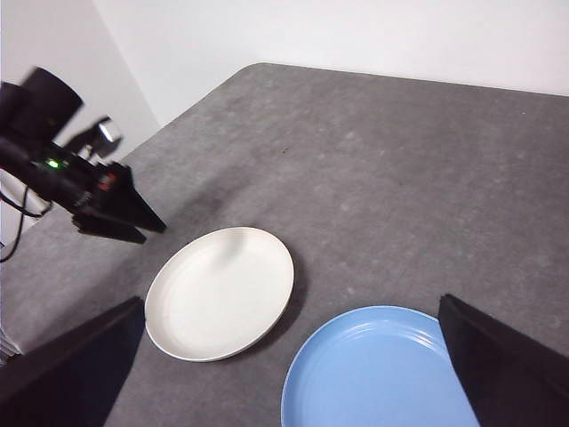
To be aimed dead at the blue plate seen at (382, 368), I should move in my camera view down.
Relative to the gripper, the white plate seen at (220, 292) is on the left.
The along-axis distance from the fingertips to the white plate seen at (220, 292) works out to 349 millimeters.
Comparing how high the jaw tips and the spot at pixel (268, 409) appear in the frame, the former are higher.
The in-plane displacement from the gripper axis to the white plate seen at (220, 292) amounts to 93 millimeters to the left and 217 millimeters down.
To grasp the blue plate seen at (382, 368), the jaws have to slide right.
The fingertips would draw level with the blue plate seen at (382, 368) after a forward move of 222 millimeters.
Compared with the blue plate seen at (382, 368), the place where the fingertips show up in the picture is higher.
